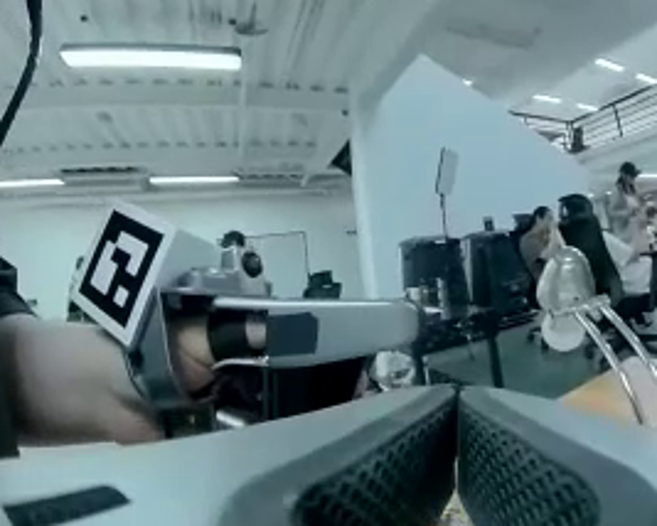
Input: i need the depth for point column 126, row 99
In meters, please. A rough figure will do. Digits only.
Output: 3.3
Input: I'm wondering how far point column 230, row 20 is from point column 372, row 136. In meters, please. A rough figure will do. Digits only.
Output: 1.6
Input: How far into the scene is point column 244, row 202, counting from the camera? In meters, please. A rough figure will do. Digits only.
Output: 5.2
Input: Does the camera see point column 129, row 77 at a greater distance than point column 345, row 6?
Output: yes
Input: Estimate how far from the lens point column 372, row 136 is. In meters, please. A rough figure will do. Digits only.
Output: 3.5
Input: What's the camera depth reading for point column 230, row 20? In meters, please. A rough figure will do. Digits only.
Output: 2.4
Input: Looking at this photo, what's the depth of point column 227, row 104? In meters, please. A rough figure will do. Digits only.
Output: 3.4
Input: I'm wondering how far point column 126, row 99 is from point column 345, row 6. In meters, please. A rough figure will do. Digits only.
Output: 2.2
